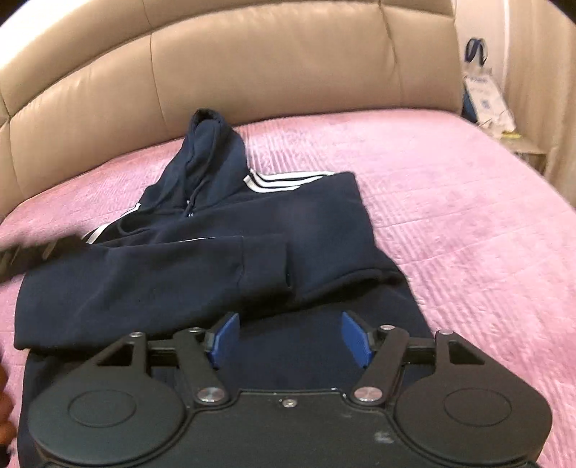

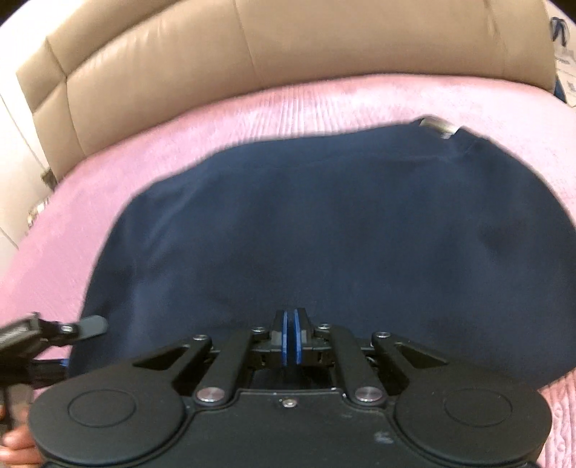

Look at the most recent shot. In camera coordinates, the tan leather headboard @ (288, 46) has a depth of 20 inches.
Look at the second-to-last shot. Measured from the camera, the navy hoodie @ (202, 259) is 8 inches away.
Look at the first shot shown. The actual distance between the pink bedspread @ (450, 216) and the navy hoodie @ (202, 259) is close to 12 inches.
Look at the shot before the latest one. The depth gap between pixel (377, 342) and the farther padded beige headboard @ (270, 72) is 19 inches.
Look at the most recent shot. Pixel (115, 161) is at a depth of 22 inches.
